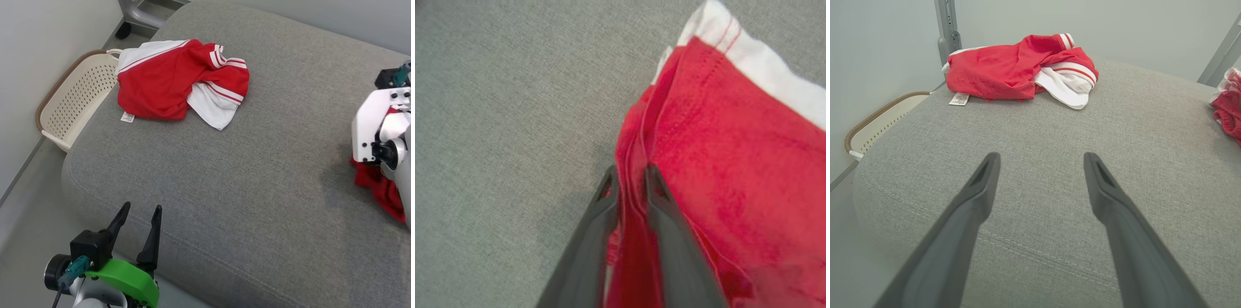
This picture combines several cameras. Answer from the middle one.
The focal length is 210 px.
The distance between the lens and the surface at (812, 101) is 0.15 m.
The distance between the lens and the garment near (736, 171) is 0.15 m.
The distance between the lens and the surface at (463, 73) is 0.15 m.
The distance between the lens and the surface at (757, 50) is 0.15 m.
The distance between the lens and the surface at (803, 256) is 0.14 m.
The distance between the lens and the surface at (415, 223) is 0.16 m.
